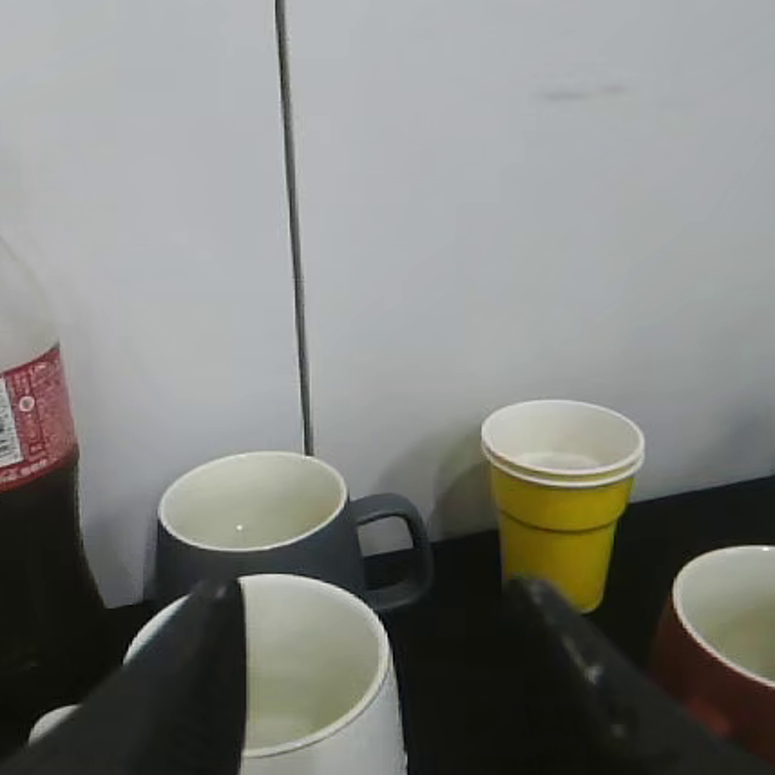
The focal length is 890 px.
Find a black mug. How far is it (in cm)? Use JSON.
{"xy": [247, 515], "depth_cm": 38.2}
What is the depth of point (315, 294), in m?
0.409
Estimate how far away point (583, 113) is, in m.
0.411
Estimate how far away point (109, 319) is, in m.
0.385
